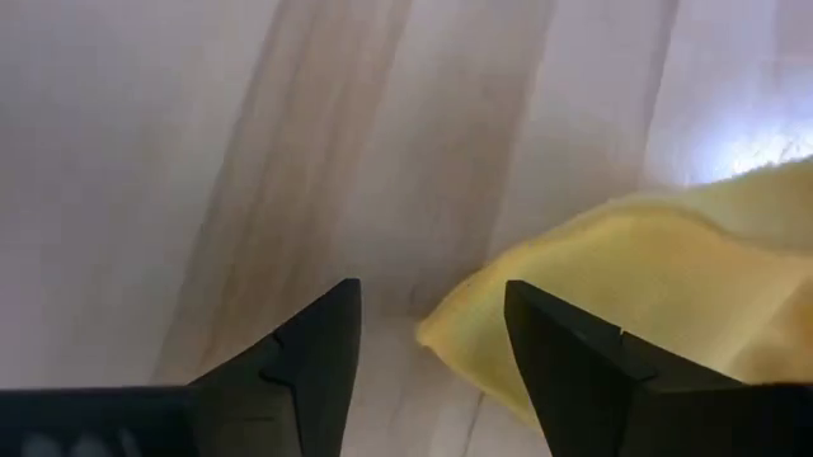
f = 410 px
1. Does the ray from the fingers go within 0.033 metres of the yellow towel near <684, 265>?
No
